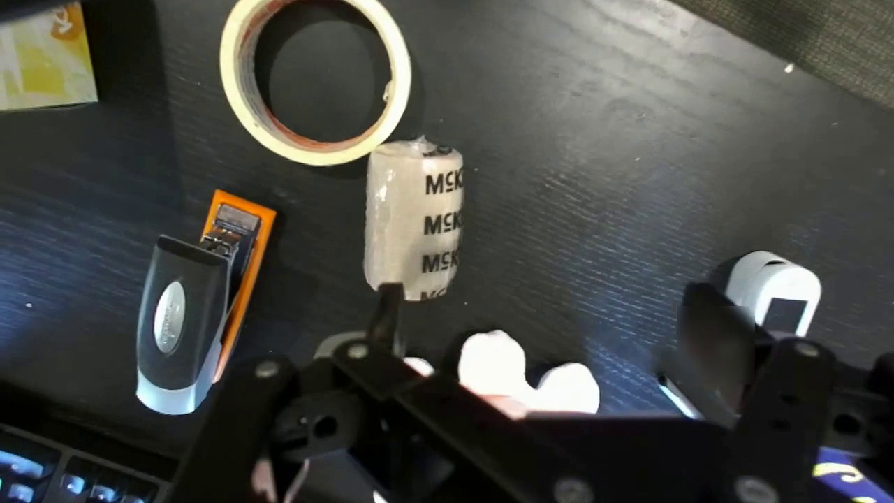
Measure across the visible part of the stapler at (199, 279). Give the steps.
Physical span ~ 12.5 cm
Edge pixels: (159, 412), (227, 193)
Span in the image = sqrt((227 - 159)**2 + (412 - 193)**2) = 229 px
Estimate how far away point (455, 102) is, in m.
0.287
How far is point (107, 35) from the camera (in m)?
0.270
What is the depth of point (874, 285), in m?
0.334
